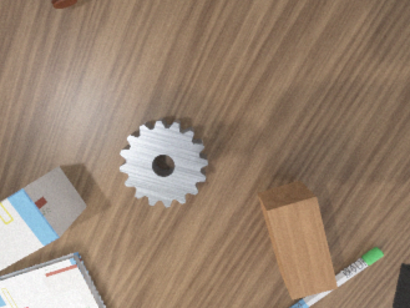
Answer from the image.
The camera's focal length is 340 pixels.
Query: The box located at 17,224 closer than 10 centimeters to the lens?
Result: No.
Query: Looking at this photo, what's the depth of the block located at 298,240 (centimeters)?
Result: Around 22.6 centimeters.
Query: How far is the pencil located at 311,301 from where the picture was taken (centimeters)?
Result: Around 26.8 centimeters.
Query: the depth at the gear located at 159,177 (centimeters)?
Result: Around 23.2 centimeters.
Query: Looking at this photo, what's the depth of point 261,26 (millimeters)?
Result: Around 235 millimeters.
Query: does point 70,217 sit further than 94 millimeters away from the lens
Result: Yes.
